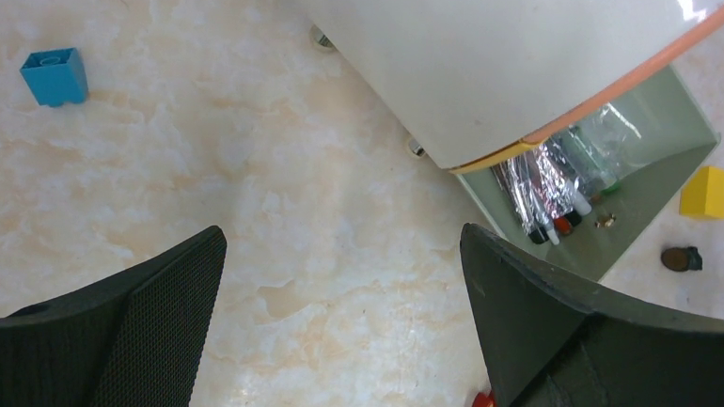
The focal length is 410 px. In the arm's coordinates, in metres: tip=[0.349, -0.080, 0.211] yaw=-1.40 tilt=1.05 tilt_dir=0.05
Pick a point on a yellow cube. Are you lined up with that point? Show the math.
Yellow cube: at (705, 193)
Where the gripper would land if lowered straight down: (293, 243)
Error right in the image ≈ 0.399 m
Error up in the image ≈ 0.050 m
Image right, in the arm's axes = (cos(yaw), sin(yaw)) = (cos(-1.40), sin(-1.40)) = (0.170, -0.985)
Image up, in the arm's axes = (-sin(yaw), cos(yaw)) = (0.985, 0.170)
Move = error right * image right + error up * image up = 0.399 * (0.170, -0.985) + 0.050 * (0.985, 0.170) = (0.117, -0.385) m
New position = tip + move = (0.349, -0.080) + (0.117, -0.385) = (0.466, -0.465) m
Length of the move = sqrt(0.117^2 + (-0.385)^2) = 0.402 m
Lined up (within 0.02 m)? 0.402 >= 0.02, so no
